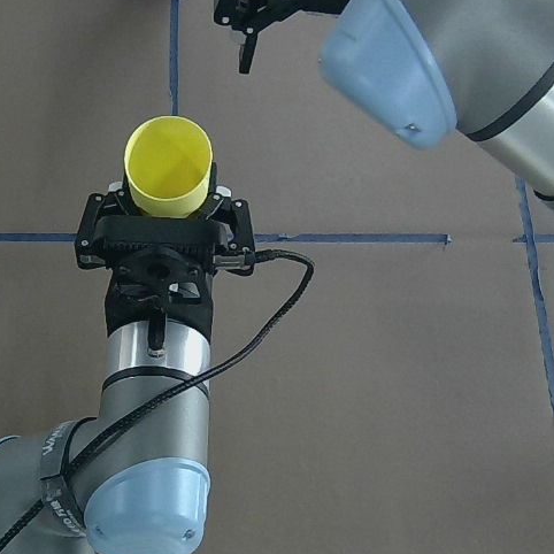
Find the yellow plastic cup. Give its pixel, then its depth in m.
(168, 160), 0.632 m
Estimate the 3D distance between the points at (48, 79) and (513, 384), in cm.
63.8
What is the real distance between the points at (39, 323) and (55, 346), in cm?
3.3
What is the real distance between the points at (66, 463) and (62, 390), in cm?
32.1
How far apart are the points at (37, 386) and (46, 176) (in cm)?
25.3
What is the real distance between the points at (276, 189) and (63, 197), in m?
0.244
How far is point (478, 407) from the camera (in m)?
0.831
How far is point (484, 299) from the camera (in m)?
0.875
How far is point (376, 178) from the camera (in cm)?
92.7
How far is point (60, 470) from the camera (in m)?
0.532
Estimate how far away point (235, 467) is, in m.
0.807
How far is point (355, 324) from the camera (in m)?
0.863
